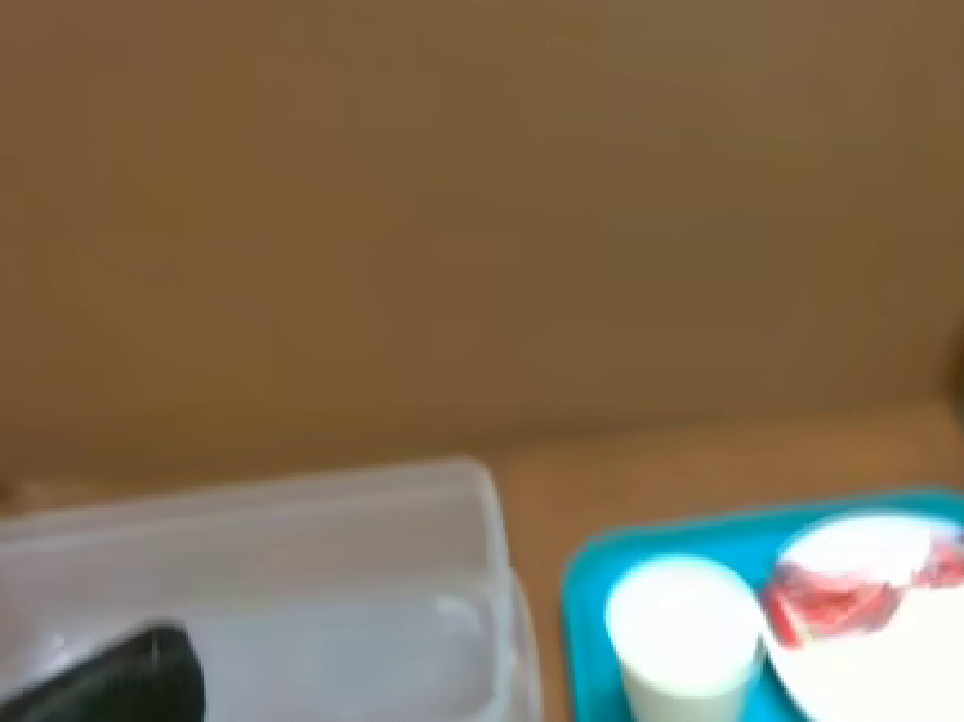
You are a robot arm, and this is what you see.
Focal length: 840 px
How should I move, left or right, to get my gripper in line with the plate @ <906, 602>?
For alignment with the plate @ <906, 602>, the direction of travel is right.
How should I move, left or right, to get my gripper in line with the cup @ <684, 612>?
For alignment with the cup @ <684, 612>, the direction of travel is right.
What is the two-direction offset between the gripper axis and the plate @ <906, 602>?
The in-plane displacement from the gripper axis to the plate @ <906, 602> amounts to 17.3 cm right and 25.6 cm down.
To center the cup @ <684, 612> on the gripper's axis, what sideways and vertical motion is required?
To center the cup @ <684, 612> on the tool axis, the gripper moves 4.1 cm right and 22.3 cm down.
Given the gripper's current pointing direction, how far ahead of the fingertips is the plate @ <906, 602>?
To be level with the plate @ <906, 602>, the gripper must still advance 30.3 cm.
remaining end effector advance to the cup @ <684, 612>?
The approach-axis offset between the TCP and the cup @ <684, 612> is 25.8 cm.
